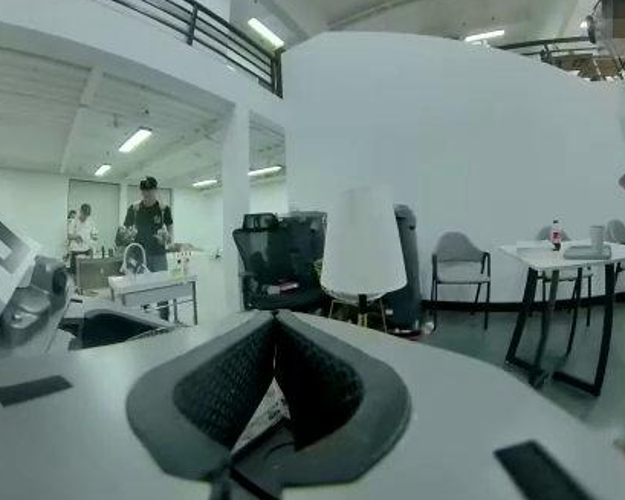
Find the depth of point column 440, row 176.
I'd estimate 2.15m.
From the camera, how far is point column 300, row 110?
Approximately 2.73m.
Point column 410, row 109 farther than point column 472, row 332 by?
That's about 0.36m.
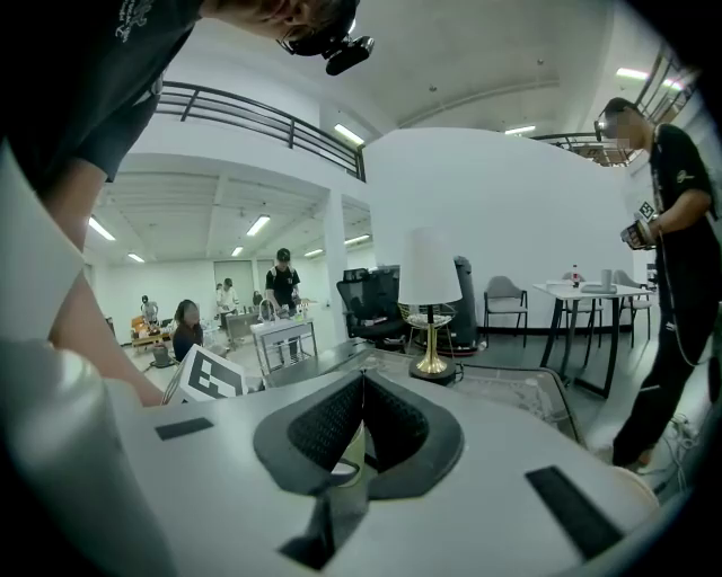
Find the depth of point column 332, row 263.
I'd estimate 2.45m.
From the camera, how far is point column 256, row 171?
Approximately 1.60m.
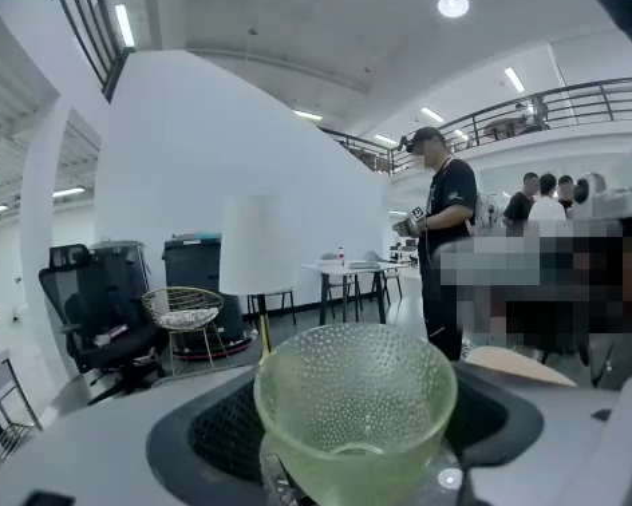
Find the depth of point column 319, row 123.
I'd estimate 7.34m.
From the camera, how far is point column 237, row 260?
Approximately 0.34m.
